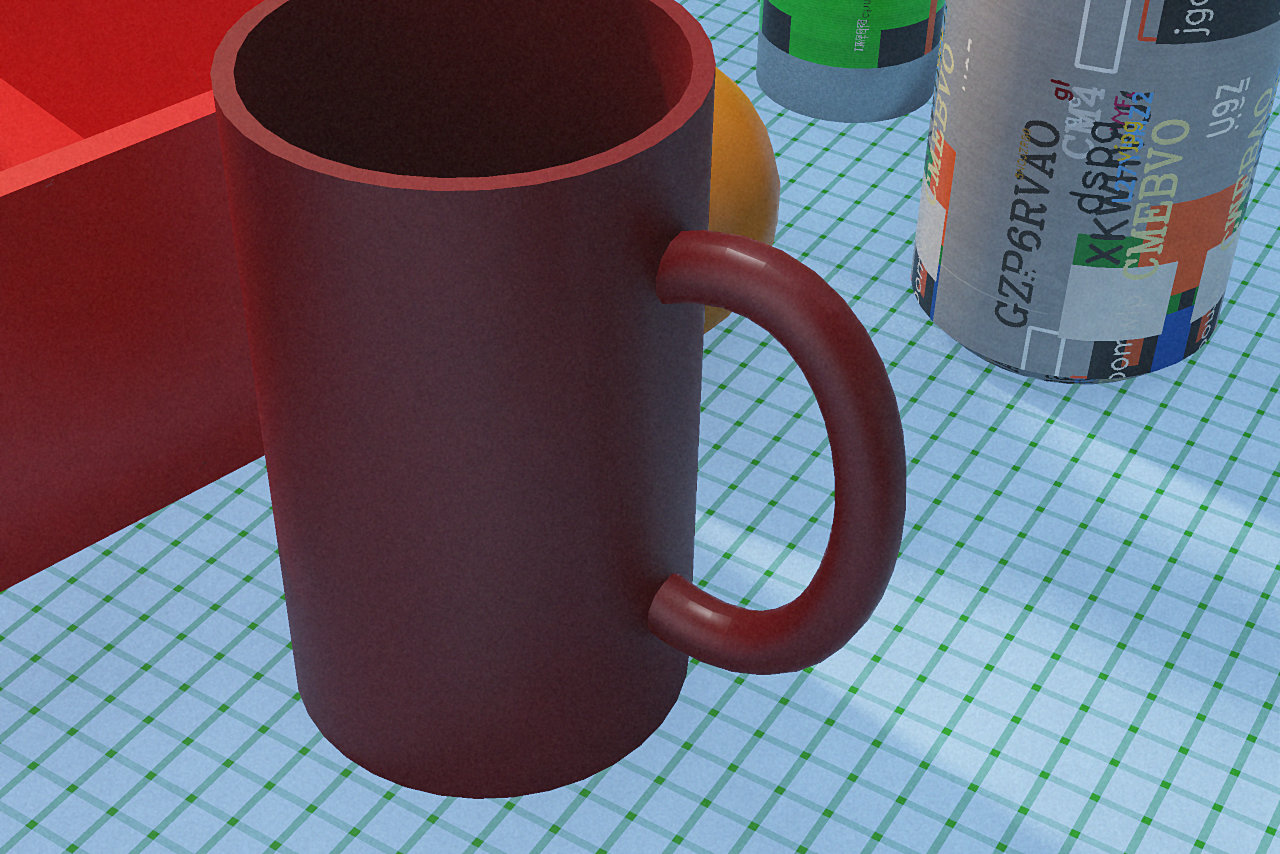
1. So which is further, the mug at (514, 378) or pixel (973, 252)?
pixel (973, 252)
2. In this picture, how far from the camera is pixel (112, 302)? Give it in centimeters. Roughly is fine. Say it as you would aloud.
thirty-two centimetres
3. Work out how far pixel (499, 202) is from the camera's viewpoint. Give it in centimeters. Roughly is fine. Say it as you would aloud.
twenty-three centimetres
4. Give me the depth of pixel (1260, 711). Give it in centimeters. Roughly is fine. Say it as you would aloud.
thirty-two centimetres
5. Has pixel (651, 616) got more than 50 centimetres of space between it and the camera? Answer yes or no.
no
